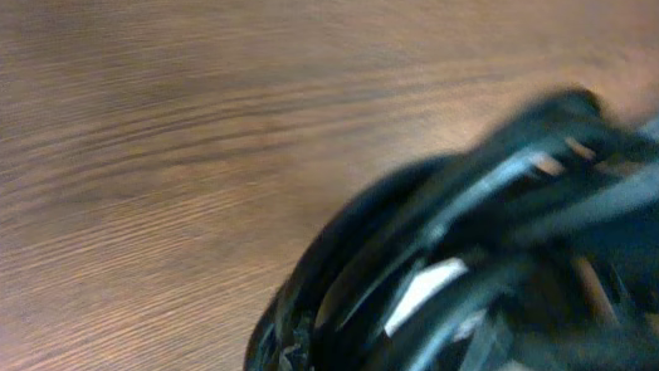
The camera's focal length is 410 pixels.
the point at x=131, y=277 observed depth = 213 mm
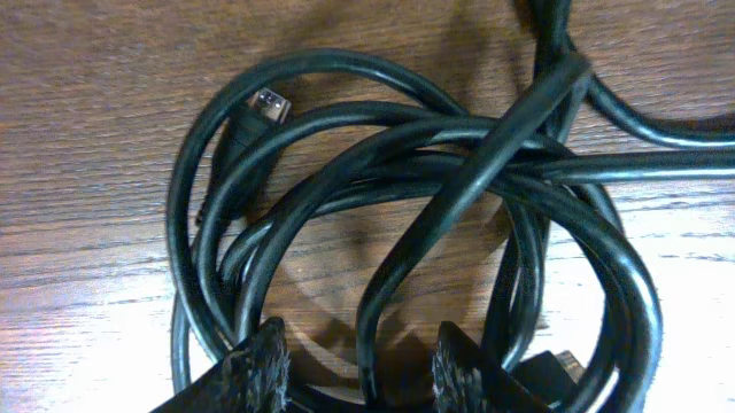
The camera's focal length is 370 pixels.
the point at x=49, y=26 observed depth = 106 mm
